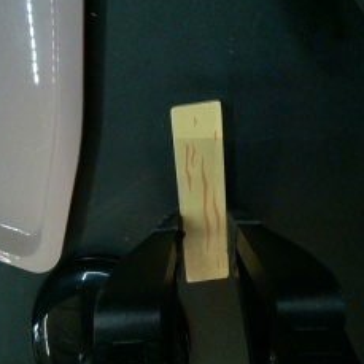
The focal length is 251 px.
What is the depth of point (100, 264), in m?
0.15
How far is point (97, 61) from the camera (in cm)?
12.3
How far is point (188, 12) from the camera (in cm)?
11.2
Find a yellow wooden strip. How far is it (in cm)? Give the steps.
Location: (204, 188)
Opposite edges: (179, 193), (225, 189)
Apparent size = √((225 - 179)² + (193 - 189)²) = 46 px
Physical size ≈ 2.3 cm
Depth = focal length · physical size / apparent size = 251 · 2.3 / 46 = 12.5 cm
